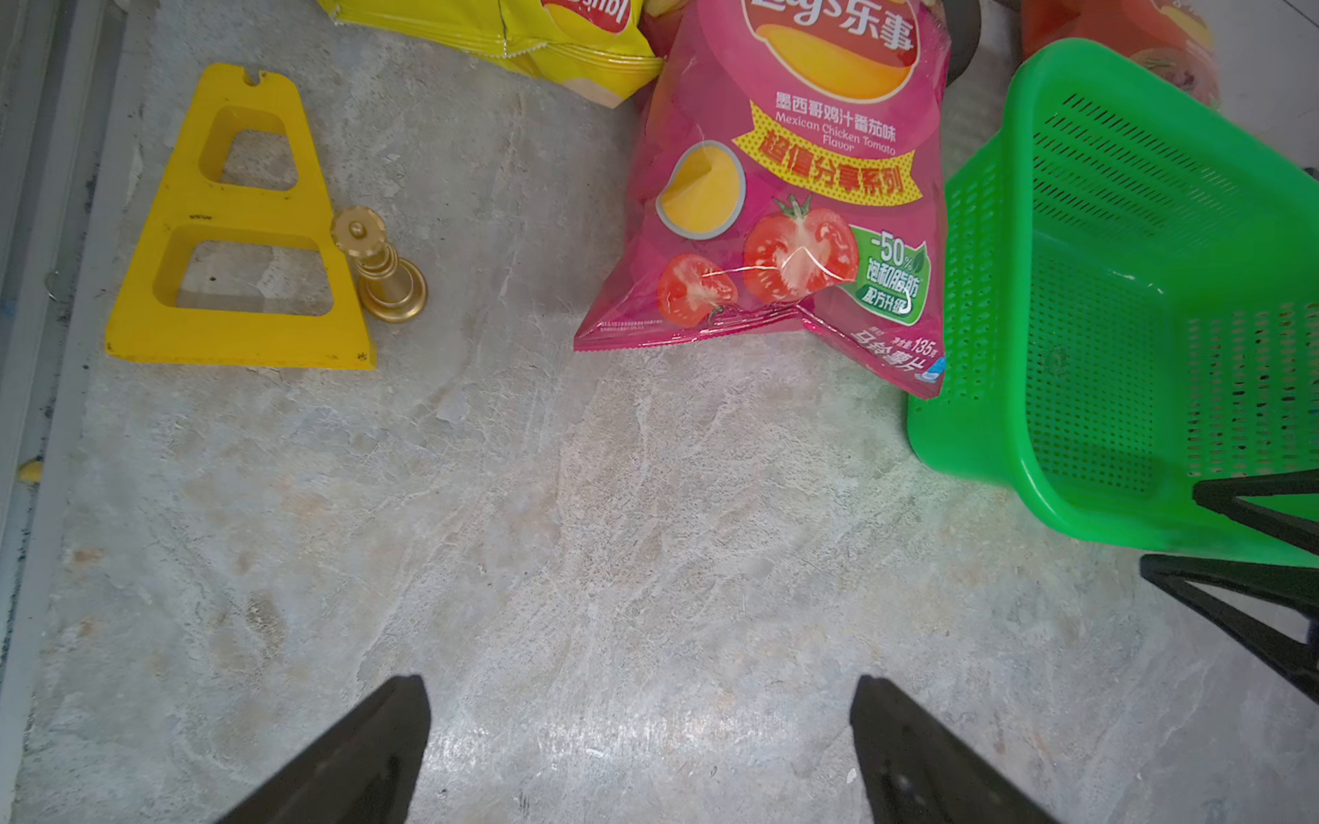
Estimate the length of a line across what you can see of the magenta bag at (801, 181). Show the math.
True span ≈ 15.7 cm
Edges: (634, 158), (944, 201)
Span in pixels = √((944 - 634)² + (201 - 158)²) = 313 px
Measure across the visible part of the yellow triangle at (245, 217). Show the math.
True span ≈ 12.3 cm
Edges: (240, 364), (250, 79)
Span in pixels = √((250 - 240)² + (364 - 79)²) = 285 px
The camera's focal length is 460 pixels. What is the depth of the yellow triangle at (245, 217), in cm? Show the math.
Depth = focal length · true span / span in pixels = 460 · 12.3 / 285 = 19.9 cm
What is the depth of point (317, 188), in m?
0.215
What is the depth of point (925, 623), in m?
0.324
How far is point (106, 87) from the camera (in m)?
0.216
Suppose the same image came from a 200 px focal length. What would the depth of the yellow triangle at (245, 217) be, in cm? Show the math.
Depth = focal length · true span / span in pixels = 200 · 12.3 / 285 = 8.6 cm
